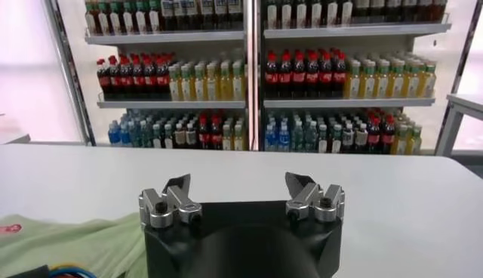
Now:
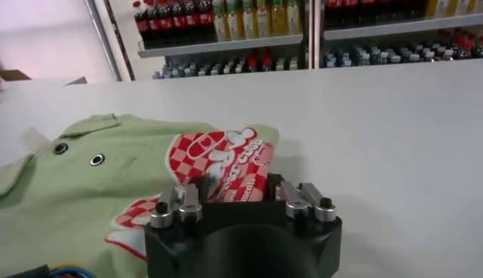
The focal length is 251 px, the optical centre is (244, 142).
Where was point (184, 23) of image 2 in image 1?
[142, 82]
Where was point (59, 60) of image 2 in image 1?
[20, 97]
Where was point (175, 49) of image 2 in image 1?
[133, 103]
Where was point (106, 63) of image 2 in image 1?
[70, 104]
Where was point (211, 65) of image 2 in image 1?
[167, 118]
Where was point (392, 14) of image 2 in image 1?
[318, 92]
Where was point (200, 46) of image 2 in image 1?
[155, 103]
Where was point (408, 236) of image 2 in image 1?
out of view
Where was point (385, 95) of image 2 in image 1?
[241, 185]
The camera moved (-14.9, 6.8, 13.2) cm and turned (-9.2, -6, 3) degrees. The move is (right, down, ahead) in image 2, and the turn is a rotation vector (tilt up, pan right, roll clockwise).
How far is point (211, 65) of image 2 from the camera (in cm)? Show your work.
Same point in image 1: (167, 118)
Lens distortion: small
With the camera's turn undone = (167, 118) rotated by (9.2, 6, -3) degrees = (191, 81)
Disparity in x = 191 − 211 = -20 px
Pixels from centre = 191 − 244 = -53 px
Depth = (focal length × move right − pixels from centre × move ahead) ÷ disparity = (251 × (-14.9) − (-53) × 13.2) ÷ (-20) = (-3739.9 − (-699.6)) ÷ (-20) = -3040.3 ÷ (-20) = 152.0 cm
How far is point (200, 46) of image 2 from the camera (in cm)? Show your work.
Same point in image 1: (155, 103)
Lens distortion: small
With the camera's turn undone = (155, 103) rotated by (9.2, 6, -3) degrees = (178, 66)
Disparity in x = 178 − 200 = -22 px
Pixels from centre = 178 − 244 = -66 px
Depth = (focal length × move right − pixels from centre × move ahead) ÷ disparity = (251 × (-14.9) − (-66) × 13.2) ÷ (-22) = (-3739.9 − (-871.2)) ÷ (-22) = -2868.7 ÷ (-22) = 130.4 cm
